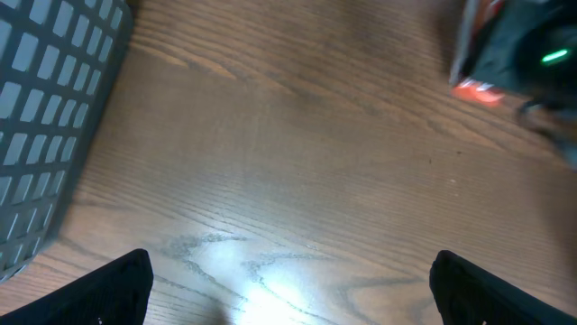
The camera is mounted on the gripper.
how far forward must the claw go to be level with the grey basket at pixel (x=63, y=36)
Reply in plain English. The grey basket at pixel (x=63, y=36) is 18.5 centimetres ahead.
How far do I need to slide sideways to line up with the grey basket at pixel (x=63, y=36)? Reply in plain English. About 18.5 centimetres to the left, I think.
